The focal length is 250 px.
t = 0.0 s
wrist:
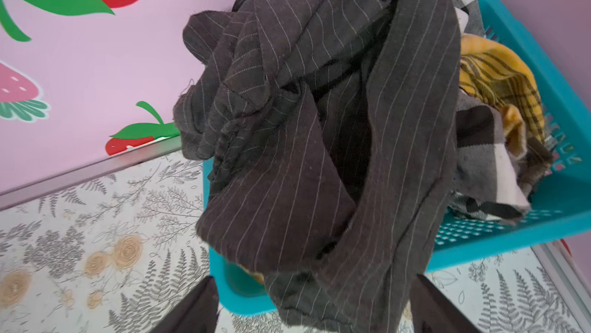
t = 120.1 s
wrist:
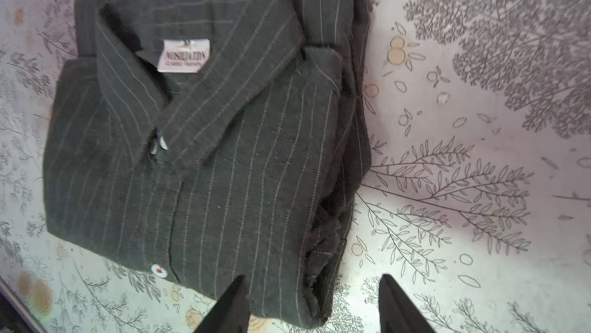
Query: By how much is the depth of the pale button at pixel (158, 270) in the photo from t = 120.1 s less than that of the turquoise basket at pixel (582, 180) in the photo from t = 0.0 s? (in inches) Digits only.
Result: 2.2
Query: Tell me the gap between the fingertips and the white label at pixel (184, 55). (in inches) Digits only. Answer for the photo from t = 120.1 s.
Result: 6.1
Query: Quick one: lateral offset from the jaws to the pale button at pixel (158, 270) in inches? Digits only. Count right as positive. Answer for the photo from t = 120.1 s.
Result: -4.1
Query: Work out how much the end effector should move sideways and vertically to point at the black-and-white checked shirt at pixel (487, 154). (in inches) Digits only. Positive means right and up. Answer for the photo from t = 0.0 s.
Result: 5.1, 0.1
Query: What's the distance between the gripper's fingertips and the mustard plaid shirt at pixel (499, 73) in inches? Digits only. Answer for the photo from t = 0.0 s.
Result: 10.1
